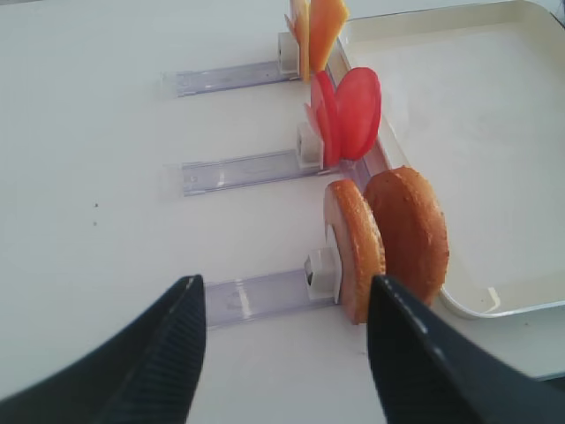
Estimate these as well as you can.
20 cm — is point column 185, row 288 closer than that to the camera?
yes
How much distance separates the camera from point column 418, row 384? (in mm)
~82 mm
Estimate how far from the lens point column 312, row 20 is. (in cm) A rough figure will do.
~42 cm
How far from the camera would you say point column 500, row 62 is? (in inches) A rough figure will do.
~19 in
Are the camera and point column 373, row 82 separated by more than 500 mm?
no
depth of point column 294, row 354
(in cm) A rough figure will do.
~31 cm
